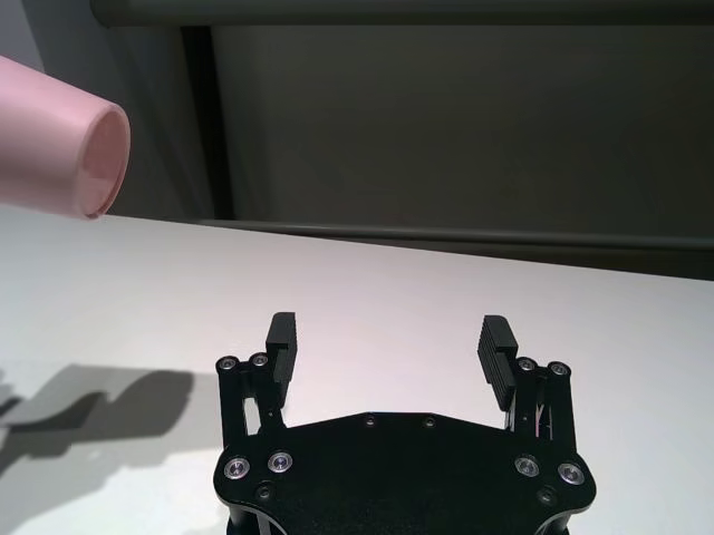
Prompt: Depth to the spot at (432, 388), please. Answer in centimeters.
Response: 29.5 centimeters

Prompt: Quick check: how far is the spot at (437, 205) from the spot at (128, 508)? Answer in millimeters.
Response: 830 millimeters

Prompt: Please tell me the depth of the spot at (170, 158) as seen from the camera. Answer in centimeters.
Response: 83.7 centimeters

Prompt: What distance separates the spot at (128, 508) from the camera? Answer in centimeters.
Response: 22.3 centimeters

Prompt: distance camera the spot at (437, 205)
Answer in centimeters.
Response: 95.5 centimeters

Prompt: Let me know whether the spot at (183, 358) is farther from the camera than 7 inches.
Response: yes

